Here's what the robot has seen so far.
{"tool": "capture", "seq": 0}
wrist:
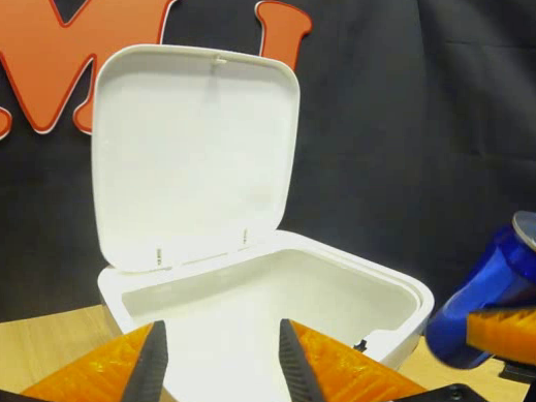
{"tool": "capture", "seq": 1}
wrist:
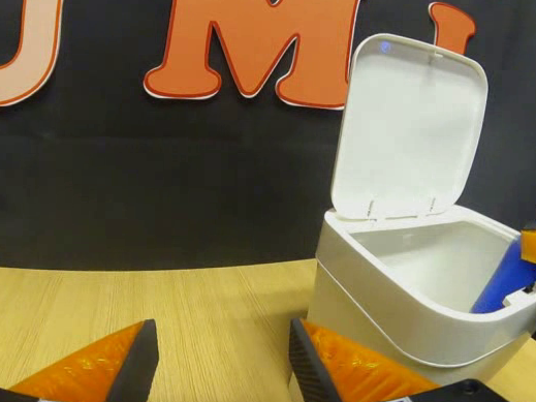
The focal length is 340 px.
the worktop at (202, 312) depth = 514mm
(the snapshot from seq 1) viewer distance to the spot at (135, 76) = 418mm
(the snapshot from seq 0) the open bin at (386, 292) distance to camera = 254mm
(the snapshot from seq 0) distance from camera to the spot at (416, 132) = 780mm
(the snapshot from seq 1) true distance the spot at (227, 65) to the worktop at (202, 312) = 450mm
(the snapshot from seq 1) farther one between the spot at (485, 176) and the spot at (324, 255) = the spot at (485, 176)
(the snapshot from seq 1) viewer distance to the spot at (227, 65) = 458mm
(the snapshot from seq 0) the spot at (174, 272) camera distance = 273mm
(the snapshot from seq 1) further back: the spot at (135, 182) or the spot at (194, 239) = the spot at (194, 239)
